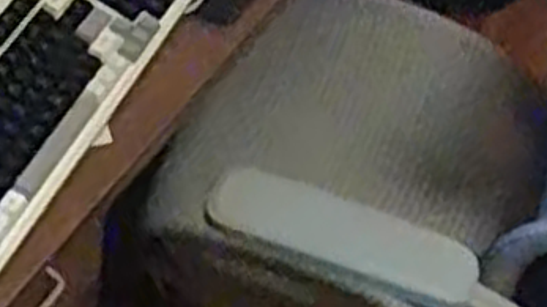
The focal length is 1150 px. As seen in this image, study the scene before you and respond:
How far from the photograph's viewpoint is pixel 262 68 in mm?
1472

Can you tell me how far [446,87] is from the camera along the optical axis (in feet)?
5.016

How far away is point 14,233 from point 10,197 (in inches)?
1.19

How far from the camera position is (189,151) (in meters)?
1.467

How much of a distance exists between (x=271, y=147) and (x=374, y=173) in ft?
0.471

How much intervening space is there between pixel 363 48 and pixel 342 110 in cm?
8.7

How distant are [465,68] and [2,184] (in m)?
0.794

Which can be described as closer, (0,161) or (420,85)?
(0,161)

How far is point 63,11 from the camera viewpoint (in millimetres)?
1009

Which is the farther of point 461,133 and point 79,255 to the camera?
point 461,133

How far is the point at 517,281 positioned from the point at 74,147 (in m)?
0.438

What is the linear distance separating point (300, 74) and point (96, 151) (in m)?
0.559

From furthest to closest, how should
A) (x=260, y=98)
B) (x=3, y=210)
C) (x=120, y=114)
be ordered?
(x=260, y=98), (x=120, y=114), (x=3, y=210)

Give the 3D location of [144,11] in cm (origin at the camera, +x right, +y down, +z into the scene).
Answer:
(-11.7, -12.8, 102.9)

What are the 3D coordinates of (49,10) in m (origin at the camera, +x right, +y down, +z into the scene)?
(-0.198, -0.127, 1.002)

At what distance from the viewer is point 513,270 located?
109.1cm

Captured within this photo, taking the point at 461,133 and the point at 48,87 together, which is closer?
the point at 48,87

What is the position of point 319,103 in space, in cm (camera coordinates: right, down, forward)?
(6.0, -6.6, 151.0)

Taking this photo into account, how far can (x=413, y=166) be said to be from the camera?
1.544 meters

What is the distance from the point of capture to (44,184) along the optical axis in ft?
2.981

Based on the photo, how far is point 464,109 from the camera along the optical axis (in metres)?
1.538

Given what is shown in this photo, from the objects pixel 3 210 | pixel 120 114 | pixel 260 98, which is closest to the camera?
pixel 3 210

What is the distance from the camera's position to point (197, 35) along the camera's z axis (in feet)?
3.516
